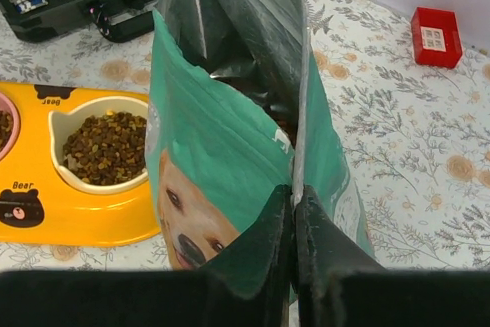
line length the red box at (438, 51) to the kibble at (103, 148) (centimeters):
49.1
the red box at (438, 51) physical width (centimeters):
7.4
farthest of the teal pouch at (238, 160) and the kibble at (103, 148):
kibble
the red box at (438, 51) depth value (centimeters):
66.1
